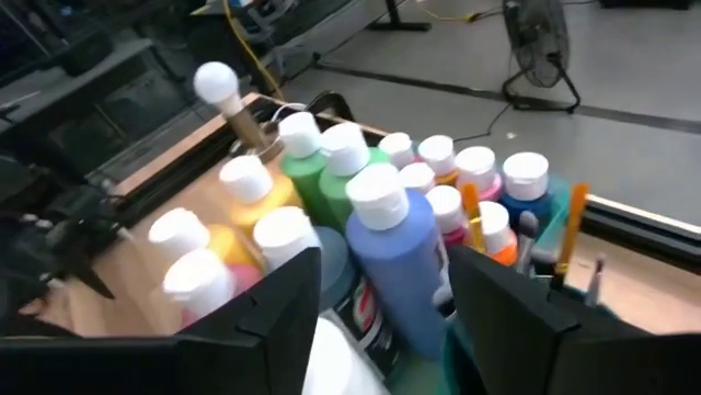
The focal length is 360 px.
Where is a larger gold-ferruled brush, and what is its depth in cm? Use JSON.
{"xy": [471, 196], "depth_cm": 16.6}
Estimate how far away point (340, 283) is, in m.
0.183
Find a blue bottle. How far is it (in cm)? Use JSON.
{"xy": [392, 235], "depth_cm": 18.1}
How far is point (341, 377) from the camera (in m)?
0.144
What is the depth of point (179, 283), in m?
0.173
